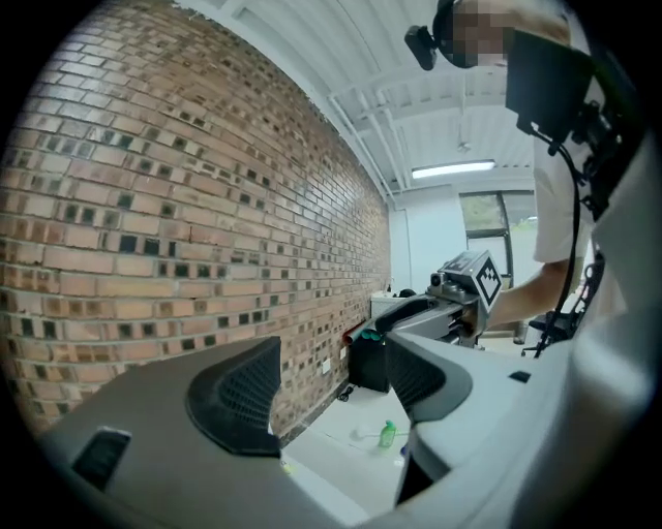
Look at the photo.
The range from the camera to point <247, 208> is 58.7 centimetres.
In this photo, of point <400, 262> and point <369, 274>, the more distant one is point <400, 262>.
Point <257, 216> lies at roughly 62.7 centimetres from the camera.
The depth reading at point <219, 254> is 49.0 centimetres.
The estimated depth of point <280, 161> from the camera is 73.5 centimetres.
